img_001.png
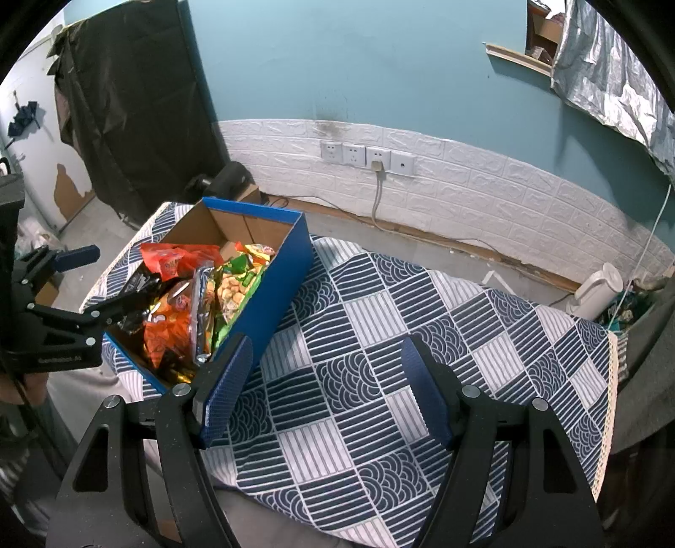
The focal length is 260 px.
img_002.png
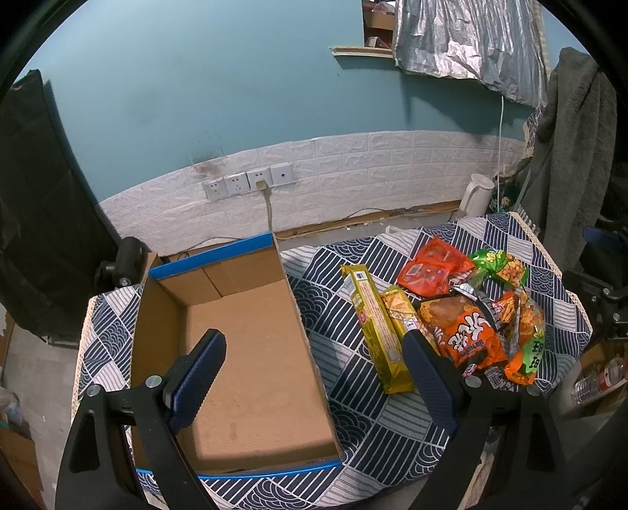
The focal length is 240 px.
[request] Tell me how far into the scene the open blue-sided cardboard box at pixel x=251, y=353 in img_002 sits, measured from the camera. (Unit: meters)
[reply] 0.346 m
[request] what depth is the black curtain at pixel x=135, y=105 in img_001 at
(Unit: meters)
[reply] 0.583 m
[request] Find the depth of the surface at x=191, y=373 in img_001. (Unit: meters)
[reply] 0.315 m
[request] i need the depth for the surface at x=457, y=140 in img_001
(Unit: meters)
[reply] 0.624 m
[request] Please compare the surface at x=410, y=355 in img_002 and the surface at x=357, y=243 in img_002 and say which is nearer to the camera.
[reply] the surface at x=410, y=355 in img_002
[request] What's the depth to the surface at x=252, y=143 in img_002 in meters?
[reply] 0.723 m
